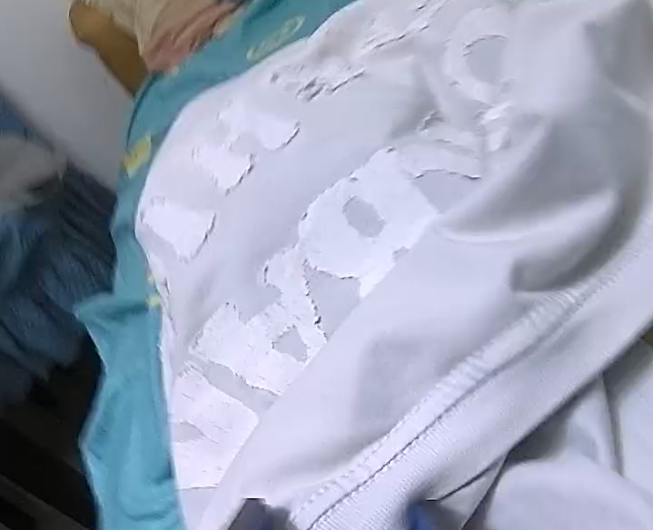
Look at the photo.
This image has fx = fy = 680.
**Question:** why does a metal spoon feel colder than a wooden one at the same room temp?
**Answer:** Metal conducts heat away from your skin faster than wood does.

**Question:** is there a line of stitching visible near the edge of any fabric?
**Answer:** Yes, along a hem

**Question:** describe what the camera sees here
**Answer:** A white garment with cracked, peeling white print is spread over teal fabric, with more cloth in the background.

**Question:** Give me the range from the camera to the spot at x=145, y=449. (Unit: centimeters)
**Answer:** 32.1

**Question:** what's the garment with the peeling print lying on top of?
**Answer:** A teal piece of fabric

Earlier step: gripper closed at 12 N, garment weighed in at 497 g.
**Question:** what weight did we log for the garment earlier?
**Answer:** The garment was logged at 497 g.

